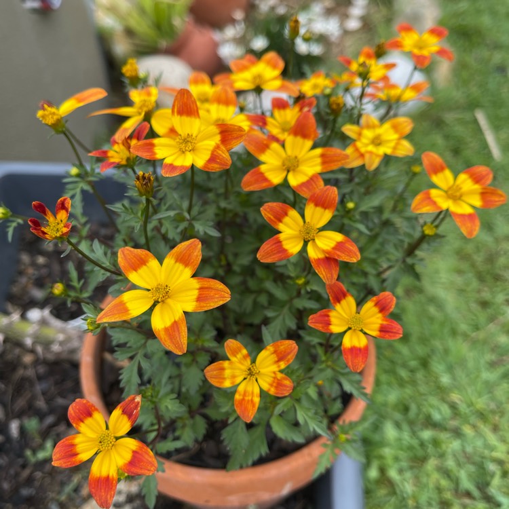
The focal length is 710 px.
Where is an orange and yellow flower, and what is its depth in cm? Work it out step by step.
Location: (165, 292)
Edge pixels: (99, 313), (224, 285)
Apparent size = sqrt((224 - 99)^2 + (313 - 285)^2) = 128 px
Physical size: about 4.3 cm
Distance from the camera = focal length * physical size / apparent size = 710 * 4.3 / 128 = 23.9 cm
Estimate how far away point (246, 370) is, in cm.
25.0
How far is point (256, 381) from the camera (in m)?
0.250
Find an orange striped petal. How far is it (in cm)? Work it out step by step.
Location: (200, 294)
Edge pixels: (170, 295), (230, 294)
Apparent size = sqrt((230 - 170)^2 + (295 - 294)^2) = 60 px
Physical size: about 2.0 cm
Distance from the camera = focal length * physical size / apparent size = 710 * 2.0 / 60 = 23.7 cm
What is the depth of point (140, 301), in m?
0.236
